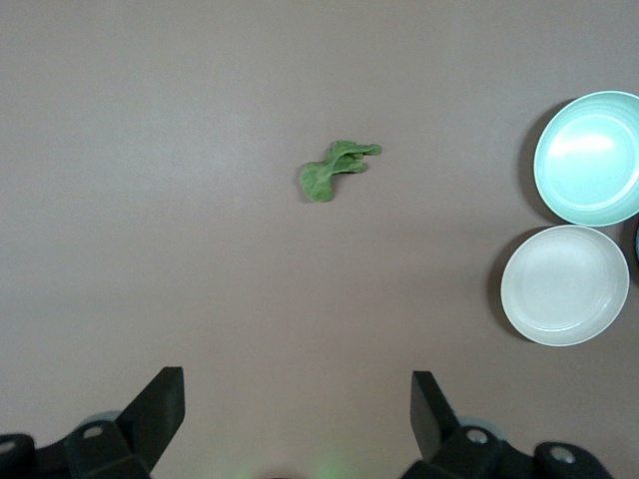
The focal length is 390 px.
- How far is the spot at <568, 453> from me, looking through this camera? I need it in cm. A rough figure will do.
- 9 cm
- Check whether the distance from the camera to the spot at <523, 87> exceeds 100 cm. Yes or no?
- no
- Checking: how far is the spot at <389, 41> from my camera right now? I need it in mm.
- 578 mm
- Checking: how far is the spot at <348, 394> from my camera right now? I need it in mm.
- 671 mm
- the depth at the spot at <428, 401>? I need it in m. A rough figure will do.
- 0.12 m
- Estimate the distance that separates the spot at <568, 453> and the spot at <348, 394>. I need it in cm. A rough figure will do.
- 61 cm
